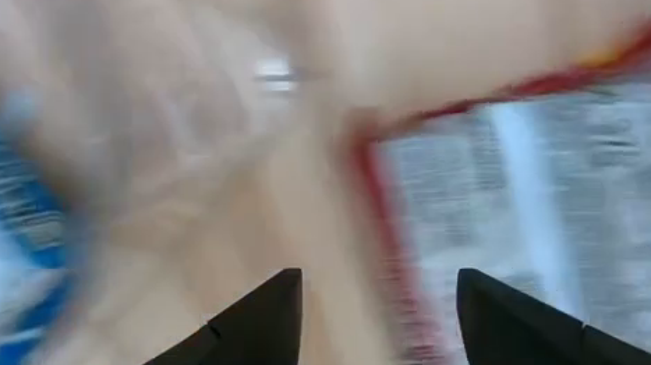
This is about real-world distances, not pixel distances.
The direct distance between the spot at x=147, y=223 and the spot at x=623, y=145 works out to 0.169 m.
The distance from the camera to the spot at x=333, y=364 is 0.179 m.
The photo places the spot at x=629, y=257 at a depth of 0.144 m.
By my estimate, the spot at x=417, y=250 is 0.159 m from the camera.
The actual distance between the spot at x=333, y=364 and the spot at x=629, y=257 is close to 0.114 m.
